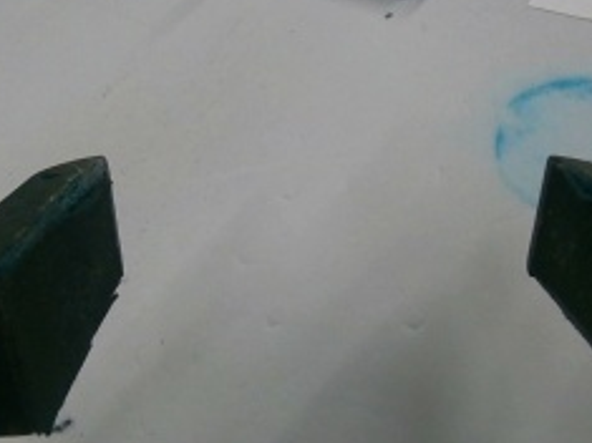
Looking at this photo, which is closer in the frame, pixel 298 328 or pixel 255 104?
pixel 298 328

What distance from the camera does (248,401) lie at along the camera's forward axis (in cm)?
13.6

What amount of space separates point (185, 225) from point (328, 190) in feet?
0.15

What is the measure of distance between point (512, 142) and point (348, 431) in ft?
0.30

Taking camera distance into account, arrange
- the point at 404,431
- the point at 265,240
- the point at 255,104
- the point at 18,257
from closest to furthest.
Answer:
the point at 18,257 < the point at 404,431 < the point at 265,240 < the point at 255,104

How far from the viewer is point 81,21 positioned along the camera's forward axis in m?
0.25

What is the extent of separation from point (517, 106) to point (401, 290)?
0.07 metres

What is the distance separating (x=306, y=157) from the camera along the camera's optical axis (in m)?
0.17

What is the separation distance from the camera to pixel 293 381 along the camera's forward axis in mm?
136

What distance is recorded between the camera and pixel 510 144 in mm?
156

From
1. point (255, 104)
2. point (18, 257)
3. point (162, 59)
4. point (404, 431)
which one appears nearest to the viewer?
point (18, 257)

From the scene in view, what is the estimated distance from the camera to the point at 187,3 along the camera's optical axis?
23.3cm

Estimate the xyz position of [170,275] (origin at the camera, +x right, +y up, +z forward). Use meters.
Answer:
(-0.037, -0.016, 0.161)

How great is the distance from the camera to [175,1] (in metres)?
0.24

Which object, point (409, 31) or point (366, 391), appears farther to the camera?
point (409, 31)

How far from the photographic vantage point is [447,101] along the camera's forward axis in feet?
0.56

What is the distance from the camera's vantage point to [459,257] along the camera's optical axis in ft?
0.47

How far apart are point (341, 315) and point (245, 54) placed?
0.11 m

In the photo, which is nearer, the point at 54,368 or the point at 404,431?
the point at 54,368

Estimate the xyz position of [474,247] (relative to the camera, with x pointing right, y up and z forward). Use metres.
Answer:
(0.047, -0.007, 0.142)

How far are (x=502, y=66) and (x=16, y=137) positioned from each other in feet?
0.59

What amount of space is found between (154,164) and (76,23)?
105mm

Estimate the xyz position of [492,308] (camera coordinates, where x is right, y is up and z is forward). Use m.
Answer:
(0.048, -0.021, 0.133)
